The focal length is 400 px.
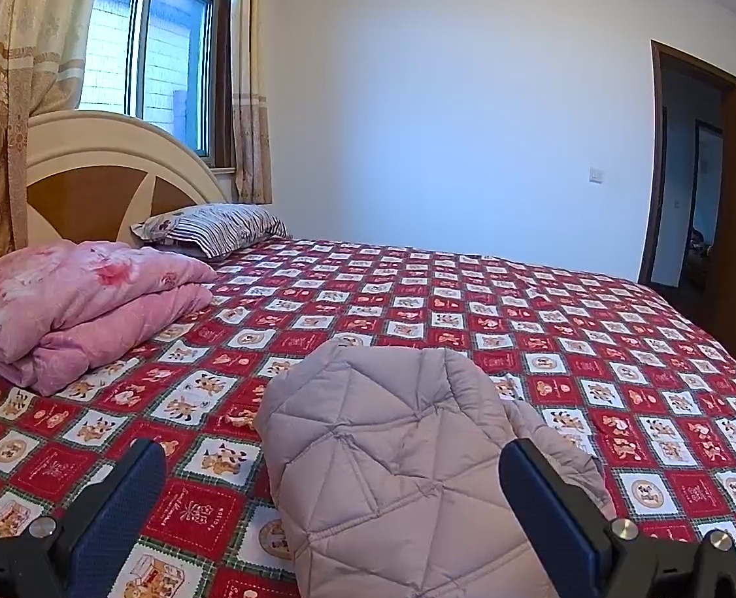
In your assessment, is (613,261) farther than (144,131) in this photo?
Yes

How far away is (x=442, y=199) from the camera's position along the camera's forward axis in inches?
92.23

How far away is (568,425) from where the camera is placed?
20.95 inches

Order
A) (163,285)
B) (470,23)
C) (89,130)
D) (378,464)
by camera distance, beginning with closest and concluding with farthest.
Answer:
1. (378,464)
2. (163,285)
3. (89,130)
4. (470,23)

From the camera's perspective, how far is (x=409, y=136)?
2.253 meters

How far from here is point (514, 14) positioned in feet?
6.214

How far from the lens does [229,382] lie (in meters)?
0.594

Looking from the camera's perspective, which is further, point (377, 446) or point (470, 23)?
point (470, 23)

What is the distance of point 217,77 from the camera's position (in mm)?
1766

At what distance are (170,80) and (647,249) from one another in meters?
2.938

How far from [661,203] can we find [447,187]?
285.3 centimetres

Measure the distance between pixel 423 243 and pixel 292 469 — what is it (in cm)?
221.5

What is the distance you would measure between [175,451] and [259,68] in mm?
2020

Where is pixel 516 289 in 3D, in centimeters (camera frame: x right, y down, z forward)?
(46.1, -3.4, 119.1)

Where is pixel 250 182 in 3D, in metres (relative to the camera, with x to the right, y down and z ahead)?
(-0.616, -0.628, 2.023)

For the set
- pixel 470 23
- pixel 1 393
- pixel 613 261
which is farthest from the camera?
pixel 613 261

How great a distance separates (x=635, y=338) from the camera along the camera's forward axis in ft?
2.843

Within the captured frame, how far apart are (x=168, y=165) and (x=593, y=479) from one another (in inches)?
63.58

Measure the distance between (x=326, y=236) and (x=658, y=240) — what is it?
3542 millimetres

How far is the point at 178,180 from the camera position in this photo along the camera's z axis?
4.782 ft

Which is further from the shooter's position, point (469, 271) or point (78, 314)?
point (469, 271)

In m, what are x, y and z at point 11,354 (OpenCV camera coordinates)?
(-0.559, 0.078, 0.446)

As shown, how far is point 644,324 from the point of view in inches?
37.43
